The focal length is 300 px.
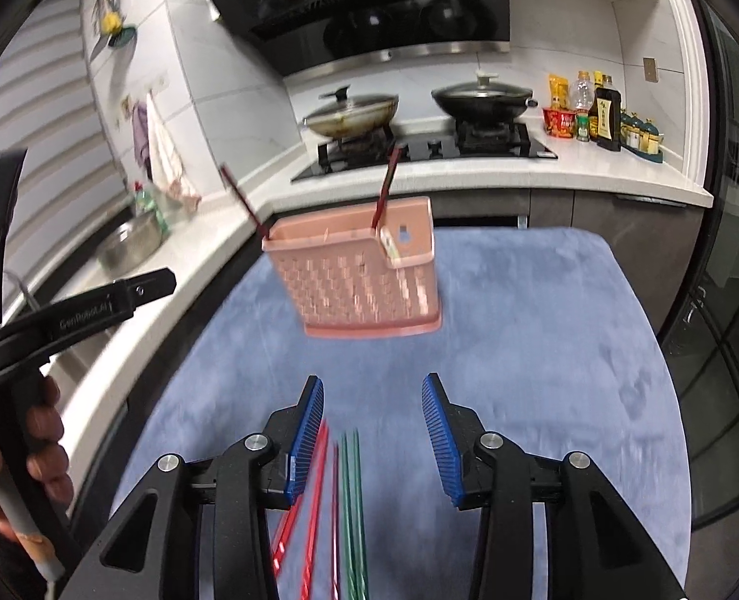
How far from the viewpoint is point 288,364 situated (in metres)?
0.379

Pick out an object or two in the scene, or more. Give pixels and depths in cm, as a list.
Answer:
- pink holder [361,284]: 33.2 cm

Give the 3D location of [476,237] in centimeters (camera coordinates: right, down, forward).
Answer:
(18.6, -10.9, 49.7)

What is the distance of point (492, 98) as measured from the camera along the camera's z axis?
2.053 feet

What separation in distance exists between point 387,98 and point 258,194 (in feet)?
1.630

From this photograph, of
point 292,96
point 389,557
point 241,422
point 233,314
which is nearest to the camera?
point 389,557

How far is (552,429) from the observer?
0.233 metres

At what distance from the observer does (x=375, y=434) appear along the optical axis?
28.1 centimetres

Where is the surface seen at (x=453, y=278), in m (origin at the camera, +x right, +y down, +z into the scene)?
(0.122, -0.032, 0.431)

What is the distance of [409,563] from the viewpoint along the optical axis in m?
0.177

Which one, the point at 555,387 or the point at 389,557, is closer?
the point at 389,557

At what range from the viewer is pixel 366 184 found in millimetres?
693

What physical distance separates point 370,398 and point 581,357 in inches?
9.66

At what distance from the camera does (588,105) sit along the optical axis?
70.7cm

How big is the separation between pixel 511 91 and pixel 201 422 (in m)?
1.015

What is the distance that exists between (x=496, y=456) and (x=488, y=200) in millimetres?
701

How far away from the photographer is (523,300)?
36.5 centimetres

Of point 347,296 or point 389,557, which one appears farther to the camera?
point 347,296
